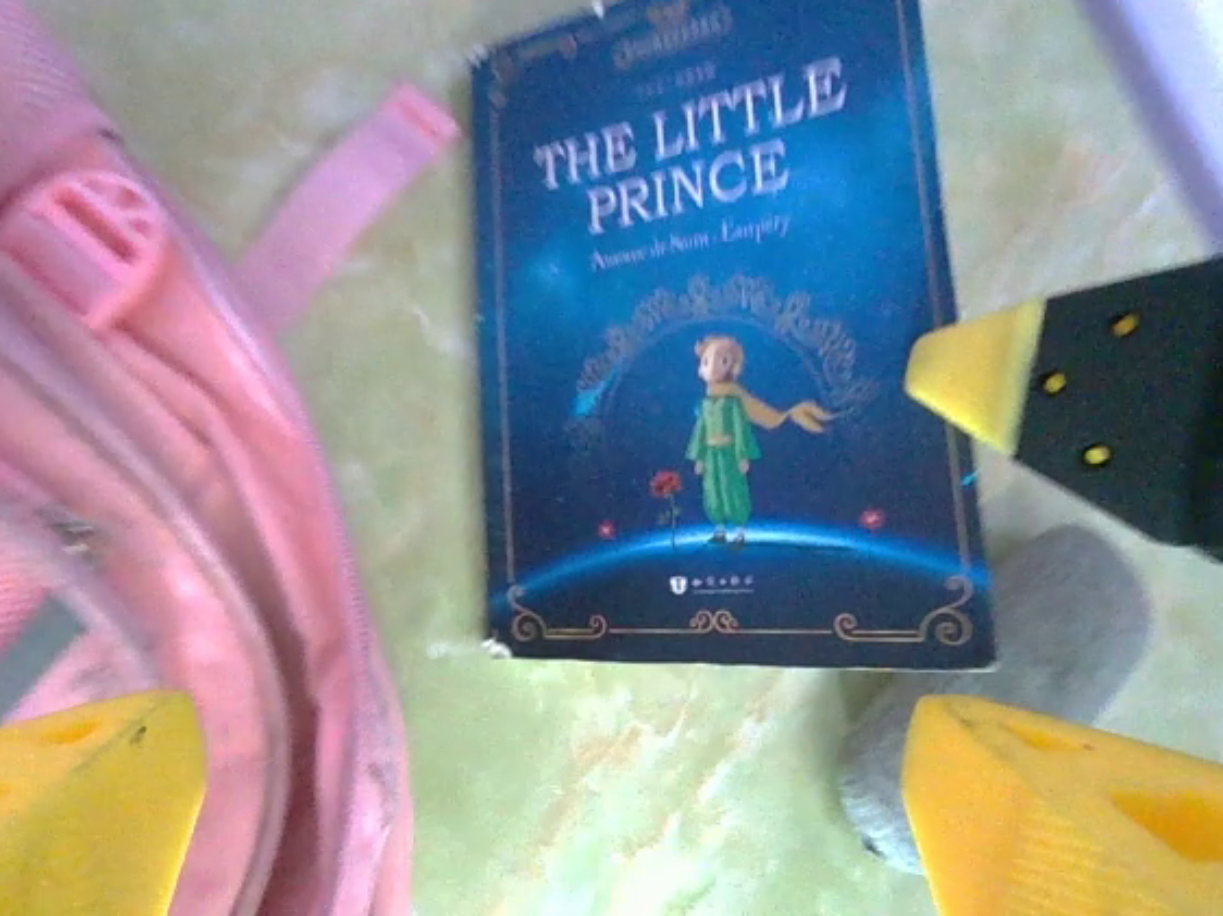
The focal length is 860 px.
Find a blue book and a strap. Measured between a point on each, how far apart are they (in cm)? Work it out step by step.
Blue book: pixel (712, 253), depth ≈ 25.0 cm
Strap: pixel (375, 164), depth ≈ 29.3 cm
Difference in the image plane ≈ 11.4 cm
Depth difference = 29.3 − 25.0 = 4.3 cm
Total distance = √(difference in the image plane² + depth difference²) = √(11.4² + 4.3²) = 12.2 cm
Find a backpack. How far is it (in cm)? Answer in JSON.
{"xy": [94, 514], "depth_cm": 19.4}
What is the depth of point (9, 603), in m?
0.17
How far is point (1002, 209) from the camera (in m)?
0.40
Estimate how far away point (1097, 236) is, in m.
0.42
